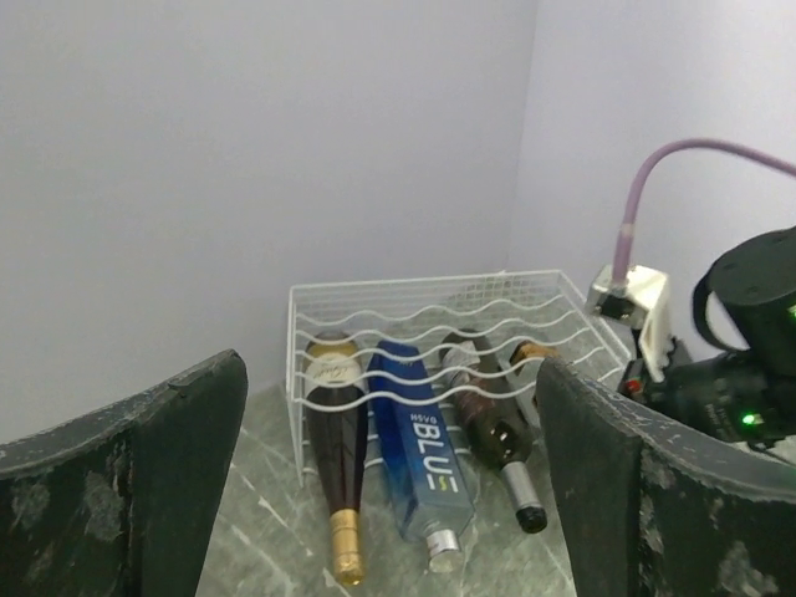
If the black cap @ (x=531, y=516) is handed over to where the gold cap @ (x=348, y=569) sits, which way does it travel in the image, left or right?
left
To centre the black cap @ (x=531, y=516) in view, should the wrist camera pan right or left?
right
From the camera's view, which way should the gripper move to reach the gold cap @ (x=348, y=569): left or right?
left
